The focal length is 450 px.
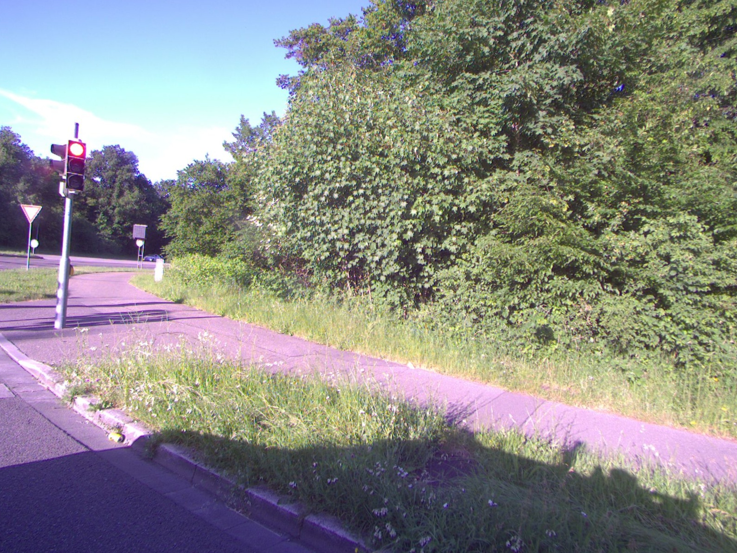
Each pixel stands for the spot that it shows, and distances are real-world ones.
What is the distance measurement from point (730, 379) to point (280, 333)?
7507 millimetres

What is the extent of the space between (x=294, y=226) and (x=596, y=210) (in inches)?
280

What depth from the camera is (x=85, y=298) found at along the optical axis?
12.6m

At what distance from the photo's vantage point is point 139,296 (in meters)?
14.3

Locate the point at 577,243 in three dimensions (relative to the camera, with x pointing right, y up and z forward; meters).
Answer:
(3.57, 0.54, 7.97)

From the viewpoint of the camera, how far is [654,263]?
7.18 meters

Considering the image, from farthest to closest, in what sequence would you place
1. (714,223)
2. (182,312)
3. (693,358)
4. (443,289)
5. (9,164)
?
(9,164)
(182,312)
(443,289)
(714,223)
(693,358)

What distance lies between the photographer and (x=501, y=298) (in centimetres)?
886

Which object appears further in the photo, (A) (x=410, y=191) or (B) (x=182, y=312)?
(B) (x=182, y=312)

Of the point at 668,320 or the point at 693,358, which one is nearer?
the point at 693,358

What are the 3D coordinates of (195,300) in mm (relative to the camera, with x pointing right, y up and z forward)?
(-4890, -660, 12570)

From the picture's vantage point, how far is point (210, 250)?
29079 millimetres

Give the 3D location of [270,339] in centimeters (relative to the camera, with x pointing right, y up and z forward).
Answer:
(-189, -117, 859)

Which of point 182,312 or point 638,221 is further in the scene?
point 182,312

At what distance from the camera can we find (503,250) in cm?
823

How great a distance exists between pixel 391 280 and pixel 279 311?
9.36 ft

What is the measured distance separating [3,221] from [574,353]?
76147mm

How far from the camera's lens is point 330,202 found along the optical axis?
11114mm

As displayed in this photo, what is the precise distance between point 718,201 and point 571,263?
2.07 m

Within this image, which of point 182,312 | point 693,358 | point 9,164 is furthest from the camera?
point 9,164

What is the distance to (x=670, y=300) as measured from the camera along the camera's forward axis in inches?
274

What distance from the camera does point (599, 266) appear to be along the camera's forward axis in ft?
25.4

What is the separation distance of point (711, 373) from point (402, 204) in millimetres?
5458
